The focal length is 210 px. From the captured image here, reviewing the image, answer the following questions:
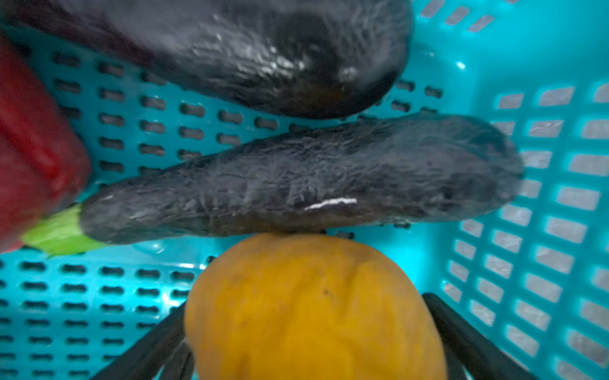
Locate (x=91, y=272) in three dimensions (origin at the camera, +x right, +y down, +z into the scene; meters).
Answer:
(-0.099, 0.036, 0.097)

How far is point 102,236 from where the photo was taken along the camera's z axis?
0.071m

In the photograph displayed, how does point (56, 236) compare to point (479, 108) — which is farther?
point (479, 108)

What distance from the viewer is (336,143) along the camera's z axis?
70 millimetres

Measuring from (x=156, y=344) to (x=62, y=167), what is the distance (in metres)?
0.062

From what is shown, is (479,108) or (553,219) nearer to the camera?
(553,219)

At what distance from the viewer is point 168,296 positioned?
10.4cm

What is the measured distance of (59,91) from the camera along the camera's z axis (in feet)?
0.270

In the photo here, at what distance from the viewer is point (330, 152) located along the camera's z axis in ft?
0.228

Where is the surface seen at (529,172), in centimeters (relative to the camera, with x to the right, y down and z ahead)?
(8.4, -0.5, 8.1)

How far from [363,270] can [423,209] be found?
2.7 cm

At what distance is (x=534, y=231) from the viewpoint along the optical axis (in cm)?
7.9

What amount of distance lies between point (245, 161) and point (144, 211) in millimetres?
36

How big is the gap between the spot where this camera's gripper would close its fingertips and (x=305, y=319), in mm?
44

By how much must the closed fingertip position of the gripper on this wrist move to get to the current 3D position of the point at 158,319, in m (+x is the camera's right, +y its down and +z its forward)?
(-0.074, 0.011, 0.012)

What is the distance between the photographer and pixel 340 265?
0.208 feet

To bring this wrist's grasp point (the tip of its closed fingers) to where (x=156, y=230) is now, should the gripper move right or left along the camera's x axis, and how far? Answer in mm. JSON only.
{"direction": "left", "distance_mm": 51}

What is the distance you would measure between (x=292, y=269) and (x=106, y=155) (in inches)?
3.56

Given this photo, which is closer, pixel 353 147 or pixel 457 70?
pixel 353 147

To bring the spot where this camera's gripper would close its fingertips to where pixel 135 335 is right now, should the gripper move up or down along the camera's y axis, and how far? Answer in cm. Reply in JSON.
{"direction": "down", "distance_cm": 1.8}

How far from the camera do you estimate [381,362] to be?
0.051 m

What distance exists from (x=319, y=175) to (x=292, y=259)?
2.5cm

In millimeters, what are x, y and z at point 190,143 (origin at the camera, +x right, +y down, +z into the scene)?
(-51, -18, 92)

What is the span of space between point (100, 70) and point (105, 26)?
42mm

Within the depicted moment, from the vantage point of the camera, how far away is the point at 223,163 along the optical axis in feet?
0.233
